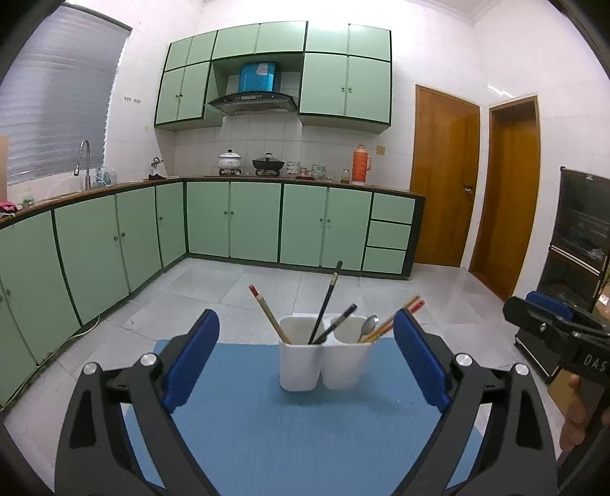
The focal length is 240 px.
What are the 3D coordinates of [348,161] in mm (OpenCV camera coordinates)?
(421, -904, 2242)

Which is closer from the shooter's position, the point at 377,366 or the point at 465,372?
the point at 465,372

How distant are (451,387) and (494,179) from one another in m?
2.969

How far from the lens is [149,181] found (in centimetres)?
143.3

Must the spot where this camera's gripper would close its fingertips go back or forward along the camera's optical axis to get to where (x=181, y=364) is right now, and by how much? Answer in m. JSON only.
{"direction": "back", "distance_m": 0.055}

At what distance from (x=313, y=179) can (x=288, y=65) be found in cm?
127.1

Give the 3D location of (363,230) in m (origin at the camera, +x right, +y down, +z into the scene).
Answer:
(0.473, -0.169, 1.903)

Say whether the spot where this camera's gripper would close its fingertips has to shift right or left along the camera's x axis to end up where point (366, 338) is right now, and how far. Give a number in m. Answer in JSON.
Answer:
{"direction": "right", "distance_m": 0.090}

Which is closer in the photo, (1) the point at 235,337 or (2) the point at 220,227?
(1) the point at 235,337

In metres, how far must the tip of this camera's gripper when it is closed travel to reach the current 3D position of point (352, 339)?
0.275

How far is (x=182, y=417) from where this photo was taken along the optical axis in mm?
257

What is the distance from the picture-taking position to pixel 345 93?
1.628 metres

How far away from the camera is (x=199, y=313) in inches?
51.79

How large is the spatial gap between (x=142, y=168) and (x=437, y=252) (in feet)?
11.022

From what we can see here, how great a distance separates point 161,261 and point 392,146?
96.03 inches

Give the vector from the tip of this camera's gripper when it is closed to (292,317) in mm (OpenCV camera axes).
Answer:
(-22, 72, 235)

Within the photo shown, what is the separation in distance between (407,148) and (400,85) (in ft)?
2.410

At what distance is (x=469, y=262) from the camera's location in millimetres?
2354

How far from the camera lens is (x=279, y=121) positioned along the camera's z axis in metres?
2.162

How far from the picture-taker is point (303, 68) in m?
1.574

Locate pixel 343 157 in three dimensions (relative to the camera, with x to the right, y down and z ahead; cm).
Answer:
(37.4, -94.6, 223.2)

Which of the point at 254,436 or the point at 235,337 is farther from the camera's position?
the point at 235,337

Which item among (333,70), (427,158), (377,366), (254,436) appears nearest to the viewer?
(254,436)

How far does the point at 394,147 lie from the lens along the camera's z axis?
7.055 feet

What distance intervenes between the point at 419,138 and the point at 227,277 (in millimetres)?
2334

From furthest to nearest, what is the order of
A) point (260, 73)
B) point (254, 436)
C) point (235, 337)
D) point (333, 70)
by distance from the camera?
point (260, 73)
point (333, 70)
point (235, 337)
point (254, 436)

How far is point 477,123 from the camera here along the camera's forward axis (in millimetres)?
1915
